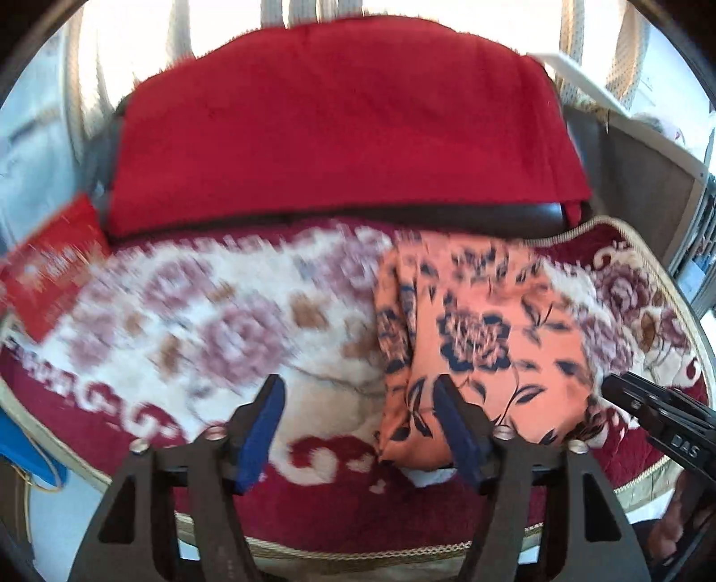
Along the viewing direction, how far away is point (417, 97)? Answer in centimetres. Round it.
44
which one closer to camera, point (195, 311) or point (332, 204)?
point (195, 311)
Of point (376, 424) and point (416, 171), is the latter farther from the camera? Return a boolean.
true
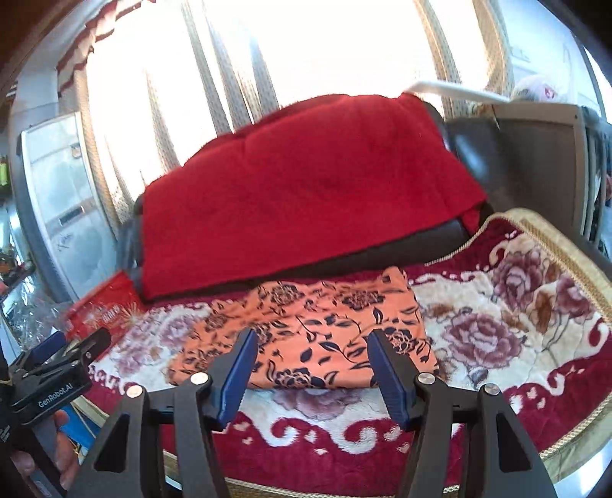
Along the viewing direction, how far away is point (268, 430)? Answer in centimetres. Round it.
27
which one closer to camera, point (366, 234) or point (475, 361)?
point (475, 361)
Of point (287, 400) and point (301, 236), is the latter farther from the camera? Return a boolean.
true
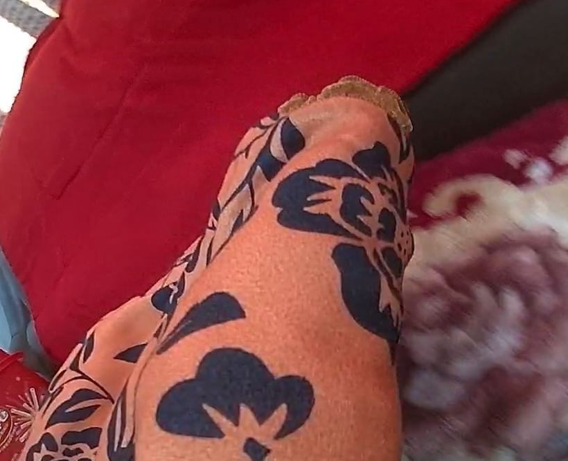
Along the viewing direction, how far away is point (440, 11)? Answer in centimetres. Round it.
30
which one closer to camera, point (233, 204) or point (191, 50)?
point (233, 204)
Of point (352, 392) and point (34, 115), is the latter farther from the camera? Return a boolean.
true
